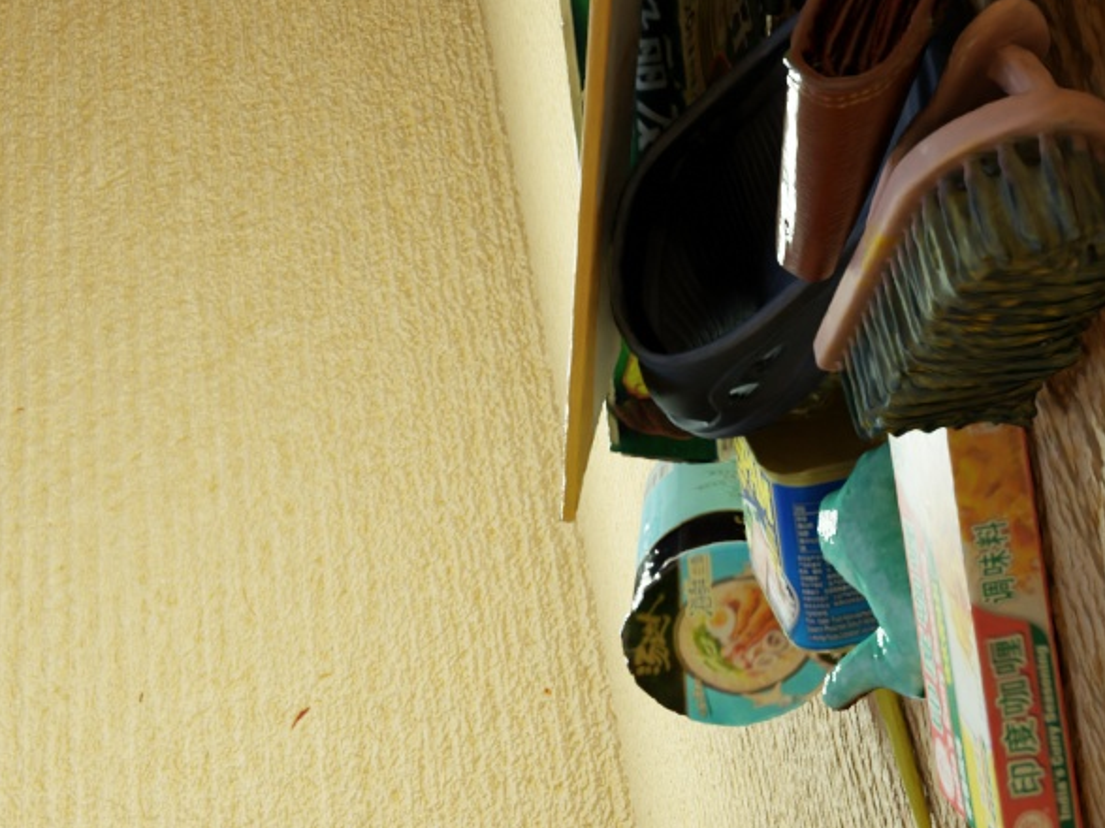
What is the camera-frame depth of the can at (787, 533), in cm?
72.0
